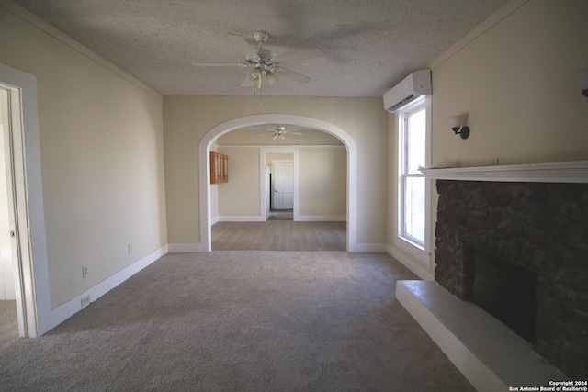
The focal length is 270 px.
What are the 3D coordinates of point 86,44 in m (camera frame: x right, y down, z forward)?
(-2.09, -1.53, 2.75)

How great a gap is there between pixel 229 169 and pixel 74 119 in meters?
5.43

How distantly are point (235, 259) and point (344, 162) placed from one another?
16.0ft

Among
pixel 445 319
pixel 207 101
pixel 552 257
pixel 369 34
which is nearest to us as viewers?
pixel 552 257

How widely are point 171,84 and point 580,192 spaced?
449 cm

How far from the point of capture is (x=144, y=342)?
2.16 meters

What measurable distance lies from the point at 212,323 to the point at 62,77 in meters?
2.65

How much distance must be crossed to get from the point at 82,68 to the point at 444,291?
4200mm

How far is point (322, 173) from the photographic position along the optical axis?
8.04 m

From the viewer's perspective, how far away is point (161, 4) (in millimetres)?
2121

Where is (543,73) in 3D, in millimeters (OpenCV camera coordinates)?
(1666, -816, 1820)

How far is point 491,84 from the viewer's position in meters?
2.29

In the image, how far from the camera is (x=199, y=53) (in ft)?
9.76

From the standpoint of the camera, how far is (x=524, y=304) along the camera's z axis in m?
2.14

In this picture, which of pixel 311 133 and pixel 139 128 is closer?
pixel 139 128

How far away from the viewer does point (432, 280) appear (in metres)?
3.22

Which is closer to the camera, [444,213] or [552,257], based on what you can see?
[552,257]

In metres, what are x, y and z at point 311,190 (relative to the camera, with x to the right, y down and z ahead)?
(0.53, -0.16, 8.09)

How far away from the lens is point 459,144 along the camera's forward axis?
272cm

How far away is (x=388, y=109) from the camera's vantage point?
4008 millimetres

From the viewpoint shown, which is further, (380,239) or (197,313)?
(380,239)

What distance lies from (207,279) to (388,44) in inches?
133

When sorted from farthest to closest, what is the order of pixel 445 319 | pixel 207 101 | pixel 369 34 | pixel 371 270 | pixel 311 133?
pixel 311 133 → pixel 207 101 → pixel 371 270 → pixel 369 34 → pixel 445 319
